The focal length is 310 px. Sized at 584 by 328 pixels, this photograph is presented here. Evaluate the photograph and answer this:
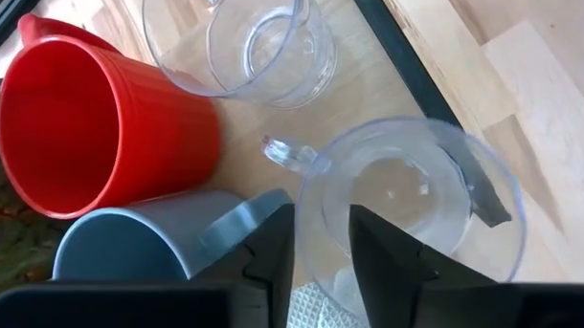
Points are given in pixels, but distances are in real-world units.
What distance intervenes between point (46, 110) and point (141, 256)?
0.100 m

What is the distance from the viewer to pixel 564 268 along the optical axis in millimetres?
276

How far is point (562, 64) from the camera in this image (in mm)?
270

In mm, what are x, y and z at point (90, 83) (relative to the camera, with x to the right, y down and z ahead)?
(-116, -46, 180)

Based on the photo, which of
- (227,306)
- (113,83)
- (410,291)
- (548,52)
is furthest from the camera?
(548,52)

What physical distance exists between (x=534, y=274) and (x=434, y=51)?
0.768 feet

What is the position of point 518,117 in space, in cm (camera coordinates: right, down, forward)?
(21.2, -4.4, 28.3)

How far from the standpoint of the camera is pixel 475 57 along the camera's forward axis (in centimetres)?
29.0

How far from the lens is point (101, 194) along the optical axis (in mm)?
142

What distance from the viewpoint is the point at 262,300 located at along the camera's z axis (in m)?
0.052

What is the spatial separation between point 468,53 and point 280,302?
312 mm

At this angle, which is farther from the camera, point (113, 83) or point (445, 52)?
point (445, 52)

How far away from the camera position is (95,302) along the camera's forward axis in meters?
0.034

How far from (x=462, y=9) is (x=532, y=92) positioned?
102 millimetres

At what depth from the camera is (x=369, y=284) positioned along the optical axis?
8.3cm

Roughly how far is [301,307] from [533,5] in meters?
0.377

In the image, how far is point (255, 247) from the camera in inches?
2.84

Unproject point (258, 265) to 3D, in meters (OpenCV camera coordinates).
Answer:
(-0.007, 0.021, 0.064)

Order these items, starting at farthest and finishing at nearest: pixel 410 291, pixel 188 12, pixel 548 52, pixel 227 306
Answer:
pixel 188 12 → pixel 548 52 → pixel 410 291 → pixel 227 306

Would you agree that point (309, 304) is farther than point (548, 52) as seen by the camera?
Yes

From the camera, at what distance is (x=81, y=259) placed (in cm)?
16.3

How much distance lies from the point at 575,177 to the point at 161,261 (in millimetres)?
352

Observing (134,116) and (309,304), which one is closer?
(134,116)
